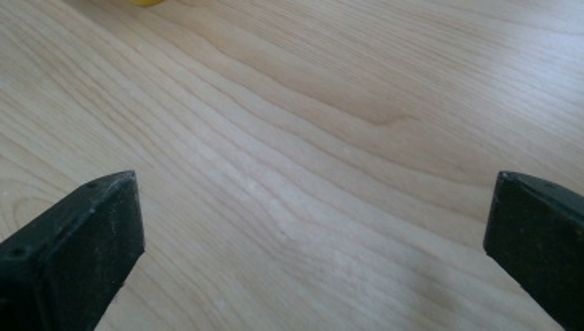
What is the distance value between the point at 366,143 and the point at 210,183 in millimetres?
66

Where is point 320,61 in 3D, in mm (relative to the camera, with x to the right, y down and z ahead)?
(14, -50, 170)

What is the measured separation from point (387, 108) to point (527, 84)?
2.55 inches

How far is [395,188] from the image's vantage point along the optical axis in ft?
0.442

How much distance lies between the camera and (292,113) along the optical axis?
6.09 inches

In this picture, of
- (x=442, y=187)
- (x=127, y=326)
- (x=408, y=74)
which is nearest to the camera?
(x=127, y=326)

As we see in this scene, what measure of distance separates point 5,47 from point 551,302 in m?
0.256

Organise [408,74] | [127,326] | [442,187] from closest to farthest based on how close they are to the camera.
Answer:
[127,326] < [442,187] < [408,74]

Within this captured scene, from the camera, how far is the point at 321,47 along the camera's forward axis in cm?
17.5

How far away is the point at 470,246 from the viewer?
12.3cm

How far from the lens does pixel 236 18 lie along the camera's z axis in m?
0.188

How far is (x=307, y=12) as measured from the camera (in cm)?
18.9

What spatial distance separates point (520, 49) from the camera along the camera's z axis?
16.8 cm

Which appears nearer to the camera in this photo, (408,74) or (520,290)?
(520,290)

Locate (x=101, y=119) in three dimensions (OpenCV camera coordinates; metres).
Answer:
(-0.087, -0.021, 0.158)

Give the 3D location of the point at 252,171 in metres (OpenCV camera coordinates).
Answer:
(-0.016, 0.002, 0.141)

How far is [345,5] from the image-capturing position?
0.623ft

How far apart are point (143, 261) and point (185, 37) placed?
118 millimetres

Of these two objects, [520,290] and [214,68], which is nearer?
[520,290]

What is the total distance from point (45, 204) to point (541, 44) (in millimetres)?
234

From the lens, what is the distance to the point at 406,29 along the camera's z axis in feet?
0.584

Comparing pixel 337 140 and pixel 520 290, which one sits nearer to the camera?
pixel 520 290

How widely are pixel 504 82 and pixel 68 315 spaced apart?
0.587 feet
